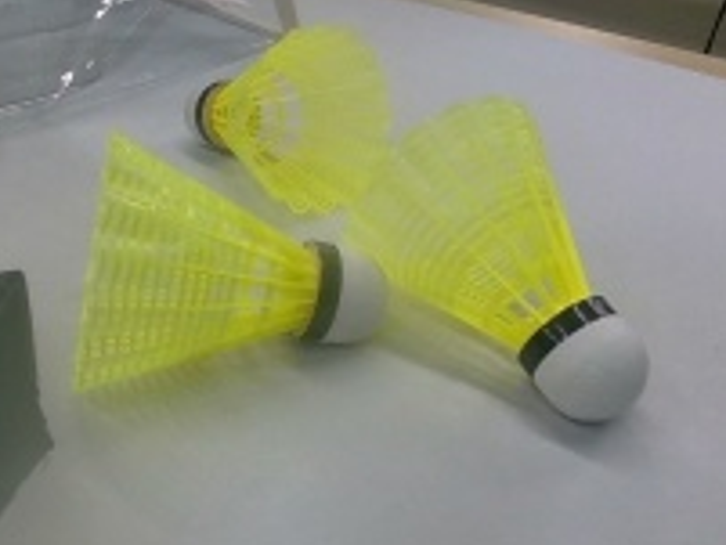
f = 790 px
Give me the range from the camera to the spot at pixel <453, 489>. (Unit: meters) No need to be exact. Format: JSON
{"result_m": 0.18}
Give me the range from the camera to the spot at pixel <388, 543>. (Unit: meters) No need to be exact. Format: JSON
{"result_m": 0.16}
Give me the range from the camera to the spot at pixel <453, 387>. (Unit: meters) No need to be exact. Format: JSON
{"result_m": 0.20}
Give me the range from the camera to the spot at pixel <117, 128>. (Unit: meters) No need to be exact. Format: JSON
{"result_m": 0.33}
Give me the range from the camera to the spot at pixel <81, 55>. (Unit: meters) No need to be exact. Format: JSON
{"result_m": 0.39}
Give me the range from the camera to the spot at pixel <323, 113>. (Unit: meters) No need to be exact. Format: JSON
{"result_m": 0.30}
